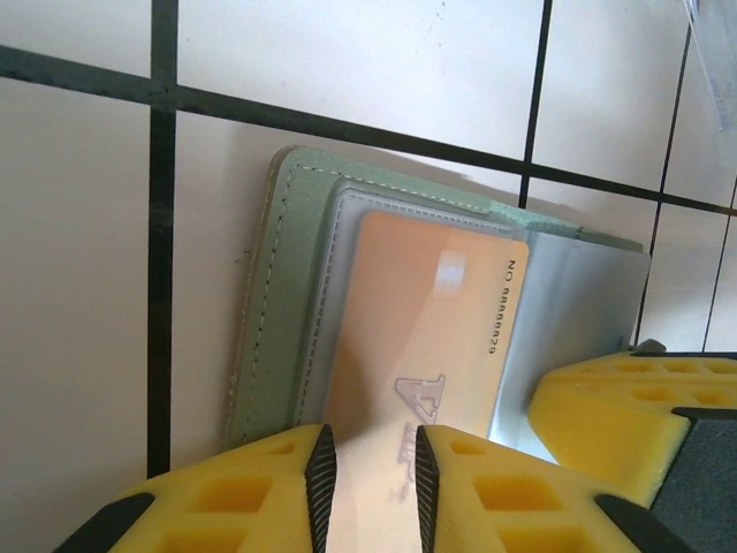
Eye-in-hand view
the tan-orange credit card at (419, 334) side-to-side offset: right: 1.1 centimetres
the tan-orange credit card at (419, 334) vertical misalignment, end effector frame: up: 1.5 centimetres
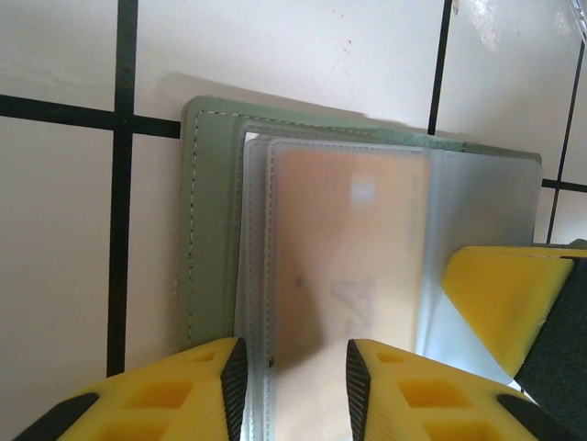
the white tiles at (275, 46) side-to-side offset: left: 0.6 centimetres
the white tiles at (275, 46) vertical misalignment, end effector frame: up: 7.2 centimetres
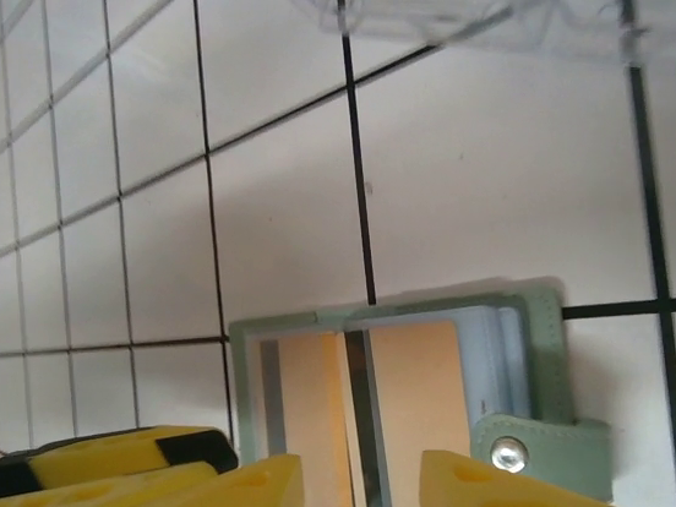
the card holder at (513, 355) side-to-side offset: right: 5.0 centimetres
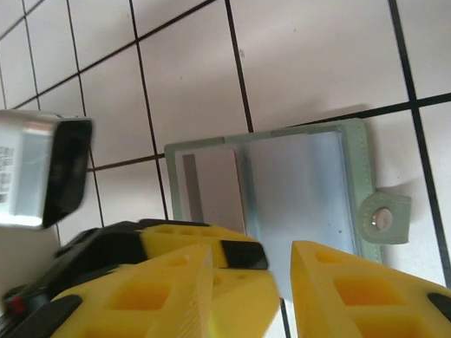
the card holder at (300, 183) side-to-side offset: right: 3.0 centimetres
